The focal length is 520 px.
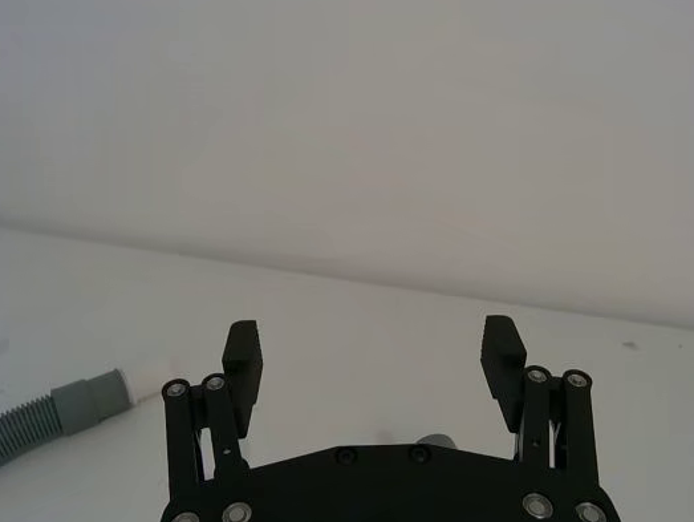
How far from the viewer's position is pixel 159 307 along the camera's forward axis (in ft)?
1.380

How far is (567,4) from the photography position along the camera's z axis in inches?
12.59

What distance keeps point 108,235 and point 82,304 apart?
0.135 meters

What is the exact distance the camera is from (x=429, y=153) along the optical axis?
393mm

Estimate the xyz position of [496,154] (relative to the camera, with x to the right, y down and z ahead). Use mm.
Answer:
(110, -78, 384)

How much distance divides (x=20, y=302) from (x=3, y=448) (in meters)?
0.187

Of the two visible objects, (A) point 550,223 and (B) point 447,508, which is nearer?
(B) point 447,508

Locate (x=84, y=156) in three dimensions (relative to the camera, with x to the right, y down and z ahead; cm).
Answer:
(-24.7, -9.9, 49.3)

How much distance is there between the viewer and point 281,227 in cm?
46.8

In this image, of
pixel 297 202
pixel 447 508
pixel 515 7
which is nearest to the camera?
pixel 447 508

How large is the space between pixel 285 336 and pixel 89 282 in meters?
0.183

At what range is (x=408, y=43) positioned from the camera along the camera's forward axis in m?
0.354

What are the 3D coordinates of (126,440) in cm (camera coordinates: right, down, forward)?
(-12.5, 10.2, 29.3)

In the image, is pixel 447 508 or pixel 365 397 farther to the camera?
pixel 365 397

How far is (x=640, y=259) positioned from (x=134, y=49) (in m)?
0.437

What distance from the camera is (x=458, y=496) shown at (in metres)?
0.106

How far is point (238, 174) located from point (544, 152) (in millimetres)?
251

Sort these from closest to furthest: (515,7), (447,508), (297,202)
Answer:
1. (447,508)
2. (515,7)
3. (297,202)

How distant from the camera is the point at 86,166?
1.638ft

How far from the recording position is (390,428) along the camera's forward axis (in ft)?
1.035

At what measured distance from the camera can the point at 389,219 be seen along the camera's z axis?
43.2cm

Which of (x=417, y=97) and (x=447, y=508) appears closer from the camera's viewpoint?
(x=447, y=508)

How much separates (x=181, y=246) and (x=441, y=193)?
260 millimetres
